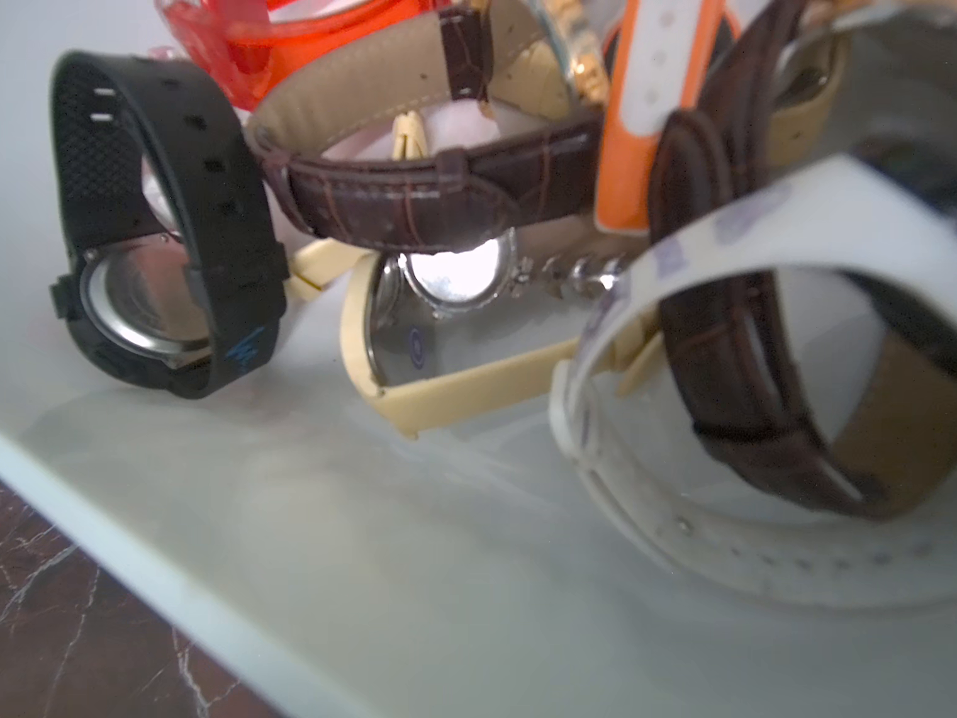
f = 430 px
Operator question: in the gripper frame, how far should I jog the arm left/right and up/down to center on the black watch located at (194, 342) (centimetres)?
7.1 centimetres left; 4.4 centimetres up
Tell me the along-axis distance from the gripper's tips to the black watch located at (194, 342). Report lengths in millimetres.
Around 41 millimetres
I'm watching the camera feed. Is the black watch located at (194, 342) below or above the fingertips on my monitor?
Above
